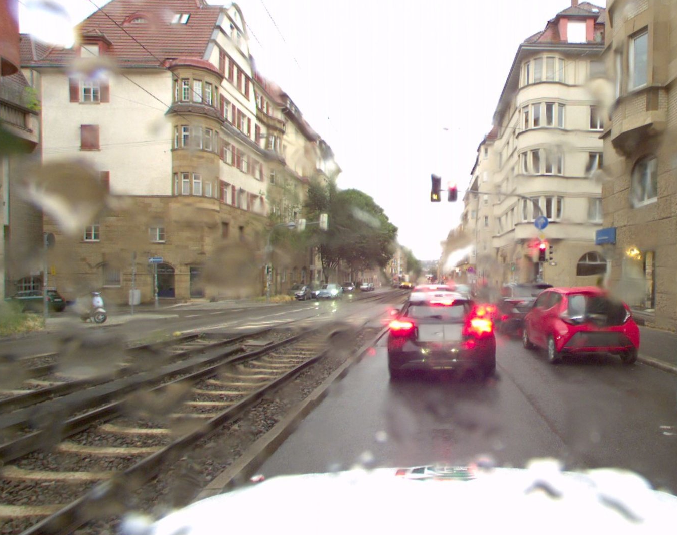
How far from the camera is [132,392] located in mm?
7853

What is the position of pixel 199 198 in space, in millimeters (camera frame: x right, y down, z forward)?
(-9310, -4695, 36841)

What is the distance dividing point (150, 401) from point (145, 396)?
0.14m

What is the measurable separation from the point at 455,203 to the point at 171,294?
24.1m

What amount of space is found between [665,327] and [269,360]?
432 inches

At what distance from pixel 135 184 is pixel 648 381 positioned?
122ft

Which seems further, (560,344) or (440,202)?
(440,202)

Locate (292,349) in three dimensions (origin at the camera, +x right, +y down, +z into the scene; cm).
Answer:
(-103, 204, 1260)

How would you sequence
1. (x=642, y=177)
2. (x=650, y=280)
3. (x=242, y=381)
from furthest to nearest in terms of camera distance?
(x=650, y=280)
(x=642, y=177)
(x=242, y=381)

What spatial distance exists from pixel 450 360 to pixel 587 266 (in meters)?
33.9

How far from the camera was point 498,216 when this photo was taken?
46319 mm

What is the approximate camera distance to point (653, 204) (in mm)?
13337

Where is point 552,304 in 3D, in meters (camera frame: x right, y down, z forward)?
(4.27, 0.73, 9.06)

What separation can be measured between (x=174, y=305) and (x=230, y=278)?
22.8ft

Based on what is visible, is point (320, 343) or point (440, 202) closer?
point (320, 343)

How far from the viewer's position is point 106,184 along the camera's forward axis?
1511 inches

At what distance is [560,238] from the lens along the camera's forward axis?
31.8 m

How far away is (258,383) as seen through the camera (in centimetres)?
848

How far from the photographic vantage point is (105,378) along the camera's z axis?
8.77 meters

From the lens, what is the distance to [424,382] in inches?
294

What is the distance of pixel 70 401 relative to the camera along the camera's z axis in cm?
685

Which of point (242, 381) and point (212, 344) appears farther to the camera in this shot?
point (212, 344)

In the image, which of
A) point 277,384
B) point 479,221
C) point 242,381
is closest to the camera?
point 277,384
